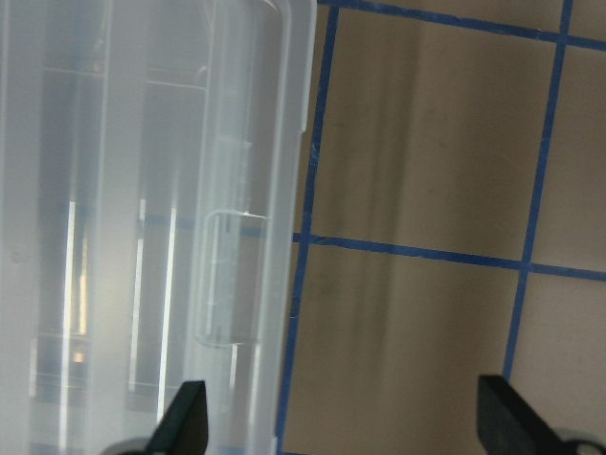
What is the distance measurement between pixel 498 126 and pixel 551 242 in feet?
0.442

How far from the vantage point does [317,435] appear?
47.5 cm

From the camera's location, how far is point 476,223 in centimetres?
46.0

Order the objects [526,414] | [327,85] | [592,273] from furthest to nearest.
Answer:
1. [592,273]
2. [327,85]
3. [526,414]

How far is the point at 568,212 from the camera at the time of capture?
18.22 inches

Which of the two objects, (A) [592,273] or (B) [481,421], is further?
(A) [592,273]

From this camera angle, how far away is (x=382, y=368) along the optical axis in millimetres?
471

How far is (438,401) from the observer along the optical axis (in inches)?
18.78

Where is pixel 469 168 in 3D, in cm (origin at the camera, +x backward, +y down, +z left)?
(-45.5, -6.1, -17.0)

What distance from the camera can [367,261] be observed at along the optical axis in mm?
460

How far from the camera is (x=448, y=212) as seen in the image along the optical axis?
458 millimetres

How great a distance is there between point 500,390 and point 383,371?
35.7 cm

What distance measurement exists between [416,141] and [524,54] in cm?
13.9

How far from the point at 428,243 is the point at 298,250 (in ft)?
0.443

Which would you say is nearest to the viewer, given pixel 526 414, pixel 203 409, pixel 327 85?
pixel 526 414

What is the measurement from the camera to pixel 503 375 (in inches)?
18.78

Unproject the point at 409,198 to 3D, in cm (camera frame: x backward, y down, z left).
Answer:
(-45.5, -2.9, -10.9)

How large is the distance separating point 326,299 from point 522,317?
210 millimetres

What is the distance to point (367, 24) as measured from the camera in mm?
437

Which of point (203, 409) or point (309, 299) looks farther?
point (309, 299)

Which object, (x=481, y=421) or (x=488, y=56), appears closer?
(x=481, y=421)

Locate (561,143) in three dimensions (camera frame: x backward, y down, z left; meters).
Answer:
(-0.456, -0.087, -0.266)

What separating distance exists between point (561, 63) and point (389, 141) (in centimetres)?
19.3
